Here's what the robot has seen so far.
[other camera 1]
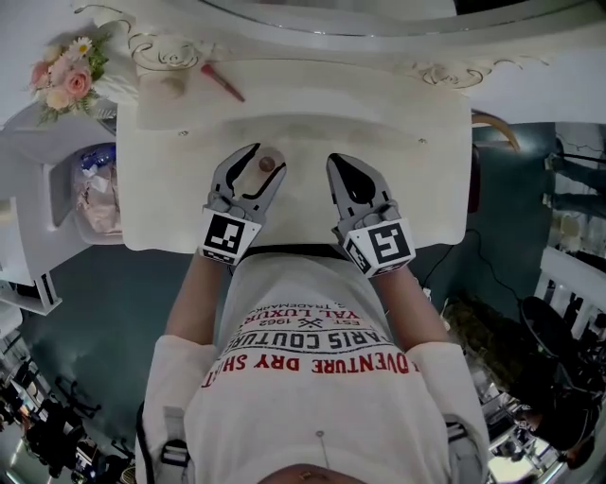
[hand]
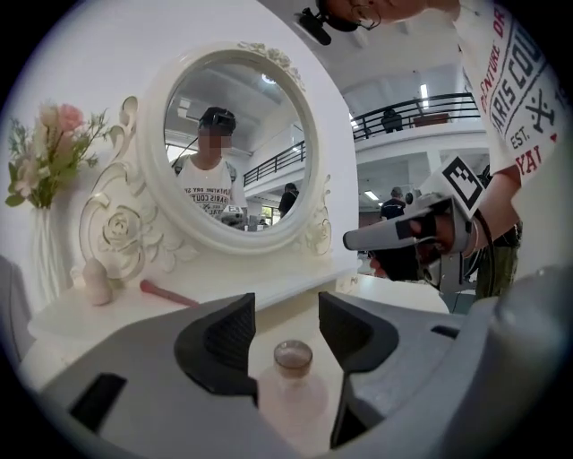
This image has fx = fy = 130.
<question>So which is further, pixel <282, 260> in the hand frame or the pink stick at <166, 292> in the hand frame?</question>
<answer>pixel <282, 260> in the hand frame</answer>
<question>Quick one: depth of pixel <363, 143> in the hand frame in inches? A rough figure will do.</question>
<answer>~93 in</answer>
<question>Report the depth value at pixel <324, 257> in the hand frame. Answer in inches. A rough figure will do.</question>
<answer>~19 in</answer>
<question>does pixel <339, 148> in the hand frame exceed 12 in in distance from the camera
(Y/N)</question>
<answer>Y</answer>
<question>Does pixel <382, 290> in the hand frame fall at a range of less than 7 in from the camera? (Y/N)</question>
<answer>N</answer>
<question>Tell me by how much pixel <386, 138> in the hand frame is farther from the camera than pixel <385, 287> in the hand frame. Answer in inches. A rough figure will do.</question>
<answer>~62 in</answer>
